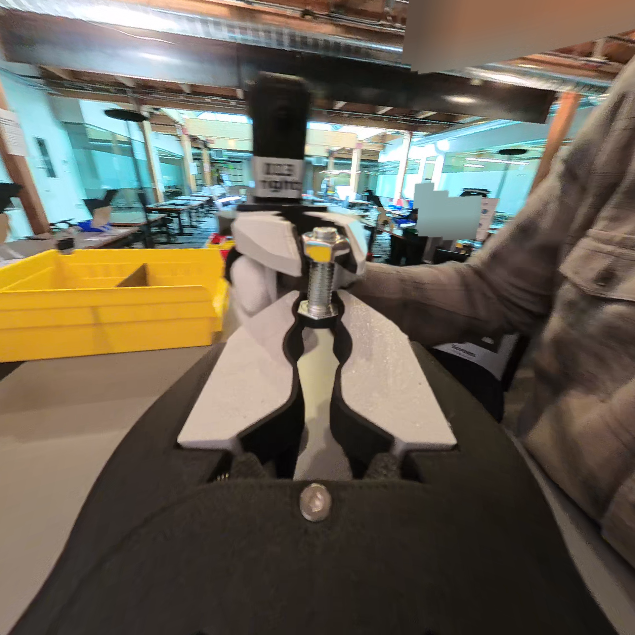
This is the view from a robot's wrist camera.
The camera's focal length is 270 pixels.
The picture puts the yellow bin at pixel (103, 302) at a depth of 33 centimeters.
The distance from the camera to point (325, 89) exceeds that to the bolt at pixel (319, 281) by 344 centimeters.
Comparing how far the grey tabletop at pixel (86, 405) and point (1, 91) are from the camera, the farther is point (1, 91).
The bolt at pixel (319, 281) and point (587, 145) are 30 centimeters apart.
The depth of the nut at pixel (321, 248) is 9 centimeters.
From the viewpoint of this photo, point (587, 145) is 23 centimeters away.
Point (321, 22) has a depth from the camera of 281 centimeters.
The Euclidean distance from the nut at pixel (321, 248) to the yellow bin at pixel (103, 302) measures 36 centimeters.
